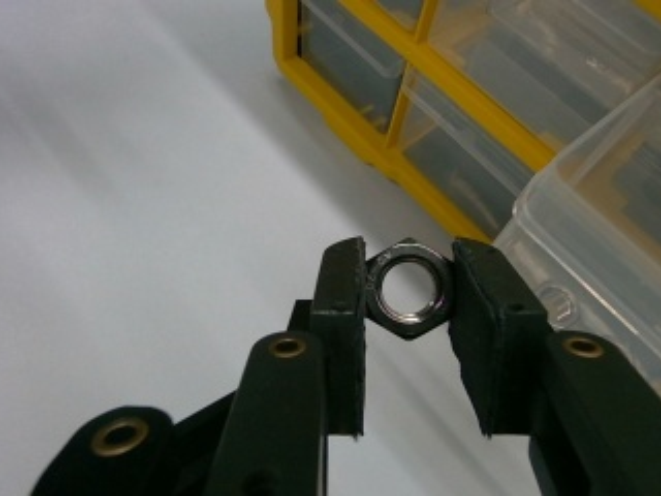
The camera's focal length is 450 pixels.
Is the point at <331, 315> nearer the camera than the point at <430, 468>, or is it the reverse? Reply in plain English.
The point at <331, 315> is closer to the camera.
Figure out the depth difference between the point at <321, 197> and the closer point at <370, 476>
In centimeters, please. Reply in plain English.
It's 8.9 cm deeper.
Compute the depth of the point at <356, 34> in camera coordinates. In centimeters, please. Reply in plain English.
Looks like 29.5 cm.
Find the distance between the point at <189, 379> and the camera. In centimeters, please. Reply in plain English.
Its depth is about 28.1 cm.
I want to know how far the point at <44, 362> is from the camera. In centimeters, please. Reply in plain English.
Estimated at 28.1 cm.
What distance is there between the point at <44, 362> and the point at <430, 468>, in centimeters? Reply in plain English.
It's about 23.9 cm.
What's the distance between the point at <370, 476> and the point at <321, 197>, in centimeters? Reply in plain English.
Close to 19.8 cm.
